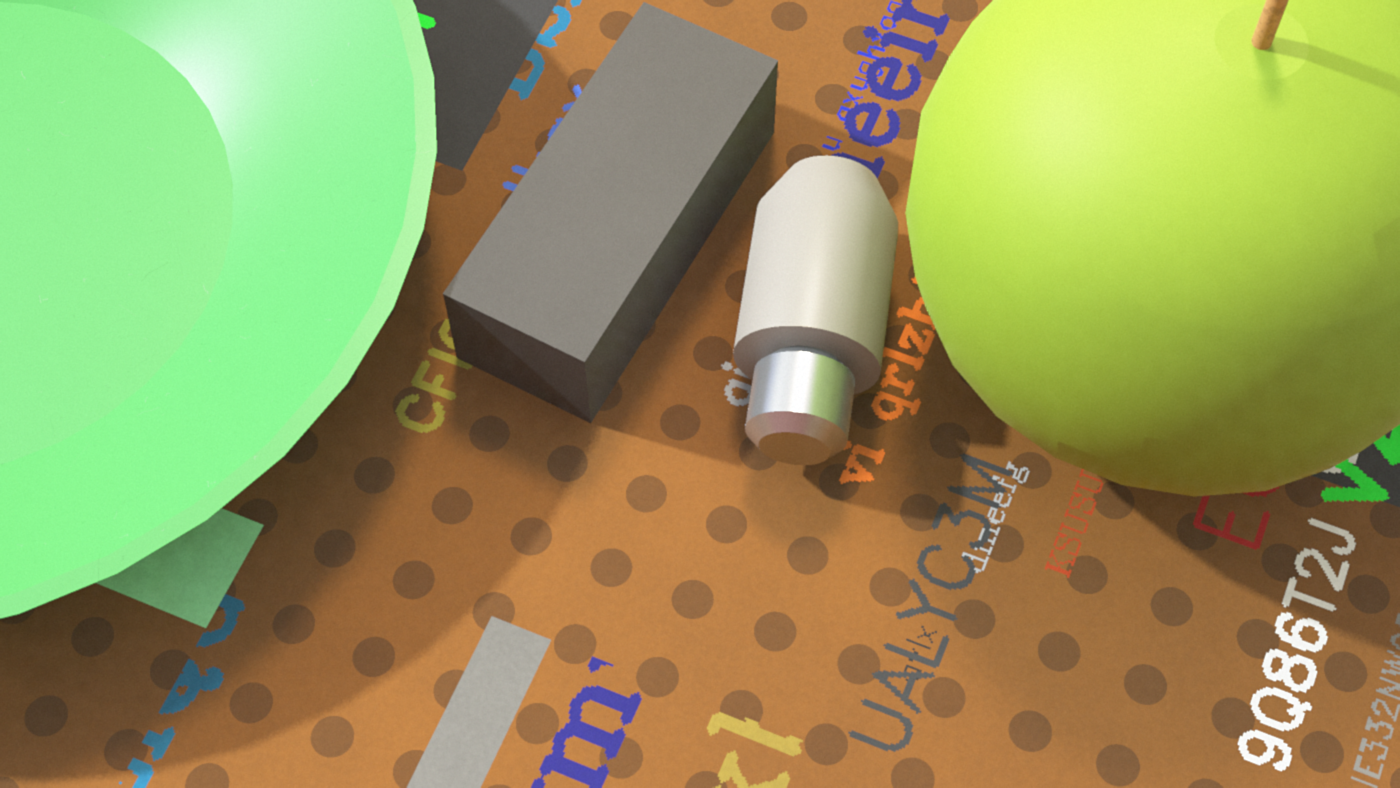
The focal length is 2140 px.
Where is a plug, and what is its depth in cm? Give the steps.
Location: (815, 306)
Edge pixels: (790, 463), (840, 157)
Span in pixels = √((840 − 790)² + (463 − 157)²) = 310 px
Physical span ≈ 4.7 cm
Distance from the camera = focal length × physical span ÷ span in pixels = 2140 × 4.7 ÷ 310 = 32.4 cm
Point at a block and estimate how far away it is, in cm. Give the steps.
Location: (613, 211)
Edge pixels: (503, 380), (720, 35)
Span in pixels = √((720 − 503)² + (380 − 35)²) = 408 px
Physical span ≈ 6.2 cm
Distance from the camera = focal length × physical span ÷ span in pixels = 2140 × 6.2 ÷ 408 = 32.5 cm
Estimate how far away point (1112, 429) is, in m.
0.273
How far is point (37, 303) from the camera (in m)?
0.323
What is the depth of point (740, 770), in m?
0.294
